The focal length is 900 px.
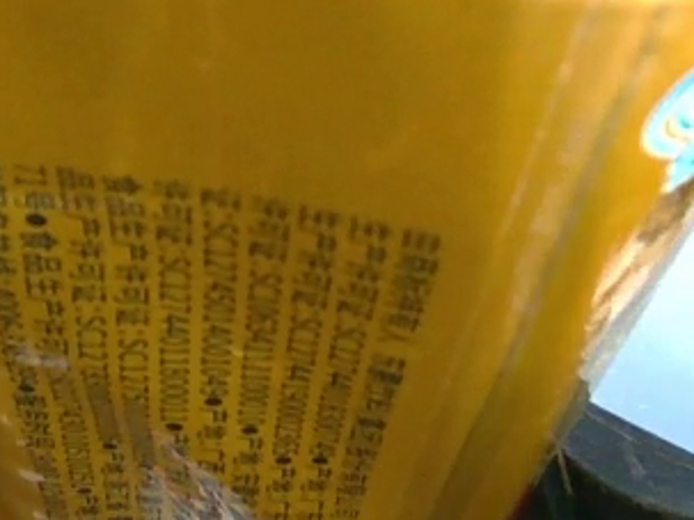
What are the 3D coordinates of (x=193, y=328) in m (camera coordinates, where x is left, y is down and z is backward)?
(0.010, 0.005, -0.060)

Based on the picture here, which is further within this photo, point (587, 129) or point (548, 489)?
point (548, 489)

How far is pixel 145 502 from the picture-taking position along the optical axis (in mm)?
75

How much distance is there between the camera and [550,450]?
0.09 m

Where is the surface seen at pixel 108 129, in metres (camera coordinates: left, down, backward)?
(0.014, -0.008, -0.051)

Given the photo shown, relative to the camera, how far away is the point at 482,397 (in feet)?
0.23

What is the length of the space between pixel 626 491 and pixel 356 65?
0.150 feet

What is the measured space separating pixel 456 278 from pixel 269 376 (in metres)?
0.01

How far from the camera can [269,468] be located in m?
0.07

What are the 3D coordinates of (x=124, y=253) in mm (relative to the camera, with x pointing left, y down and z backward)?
(14, 0, -56)

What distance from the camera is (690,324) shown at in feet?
1.61

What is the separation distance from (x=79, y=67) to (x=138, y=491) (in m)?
0.04

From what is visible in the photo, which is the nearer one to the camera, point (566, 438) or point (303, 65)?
point (303, 65)

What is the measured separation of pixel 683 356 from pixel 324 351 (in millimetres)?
460

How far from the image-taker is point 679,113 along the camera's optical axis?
55mm

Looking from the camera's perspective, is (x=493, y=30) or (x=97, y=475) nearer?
(x=493, y=30)

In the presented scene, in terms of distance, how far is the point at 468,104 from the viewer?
0.167ft

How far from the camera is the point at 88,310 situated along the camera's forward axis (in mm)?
59

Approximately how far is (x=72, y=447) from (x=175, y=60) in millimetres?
36

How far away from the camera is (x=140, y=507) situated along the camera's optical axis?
0.08m

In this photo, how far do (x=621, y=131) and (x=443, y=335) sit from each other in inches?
0.69
